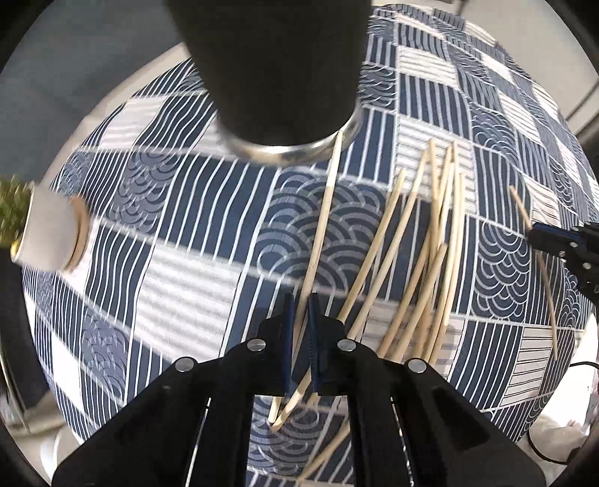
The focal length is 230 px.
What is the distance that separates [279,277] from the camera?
13.3cm

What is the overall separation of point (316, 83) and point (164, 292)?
6.08 inches

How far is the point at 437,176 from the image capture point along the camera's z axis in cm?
14.2

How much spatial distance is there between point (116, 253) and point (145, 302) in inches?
2.03

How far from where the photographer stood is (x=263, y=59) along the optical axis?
0.240 ft

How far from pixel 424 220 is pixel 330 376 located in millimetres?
115

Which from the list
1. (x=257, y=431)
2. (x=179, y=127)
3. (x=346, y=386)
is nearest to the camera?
(x=346, y=386)

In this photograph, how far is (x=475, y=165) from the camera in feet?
0.467

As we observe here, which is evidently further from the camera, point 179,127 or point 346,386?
point 179,127

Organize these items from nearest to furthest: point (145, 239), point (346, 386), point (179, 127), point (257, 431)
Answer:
1. point (346, 386)
2. point (257, 431)
3. point (145, 239)
4. point (179, 127)

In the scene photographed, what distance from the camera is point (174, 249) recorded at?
5.53 inches

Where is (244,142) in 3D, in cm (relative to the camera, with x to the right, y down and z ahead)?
(-3.6, -6.8, 14.1)

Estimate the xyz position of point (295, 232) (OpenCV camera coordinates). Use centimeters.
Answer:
(-0.2, -0.7, 13.8)

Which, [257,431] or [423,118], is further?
[423,118]

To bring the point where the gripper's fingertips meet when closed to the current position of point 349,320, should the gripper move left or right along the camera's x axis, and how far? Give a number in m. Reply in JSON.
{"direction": "right", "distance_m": 0.030}

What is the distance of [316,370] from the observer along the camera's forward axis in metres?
0.072

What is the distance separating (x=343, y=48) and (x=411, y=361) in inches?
5.27

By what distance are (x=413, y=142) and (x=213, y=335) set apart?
0.637 ft

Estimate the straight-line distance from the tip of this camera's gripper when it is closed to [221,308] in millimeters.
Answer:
47

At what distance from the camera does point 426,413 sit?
44mm

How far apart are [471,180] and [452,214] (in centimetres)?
4.2

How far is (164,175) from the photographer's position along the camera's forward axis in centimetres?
15.4

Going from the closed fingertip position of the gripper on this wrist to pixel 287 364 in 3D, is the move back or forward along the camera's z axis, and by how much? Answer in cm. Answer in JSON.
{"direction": "back", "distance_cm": 5.5}

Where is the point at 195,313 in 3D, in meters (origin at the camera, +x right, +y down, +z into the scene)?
(-0.065, 0.044, 0.131)

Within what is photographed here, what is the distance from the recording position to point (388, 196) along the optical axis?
0.140m

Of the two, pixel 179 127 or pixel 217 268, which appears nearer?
pixel 217 268

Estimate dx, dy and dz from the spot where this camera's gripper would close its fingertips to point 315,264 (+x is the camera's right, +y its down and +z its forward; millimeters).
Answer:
(10, -23, 2)
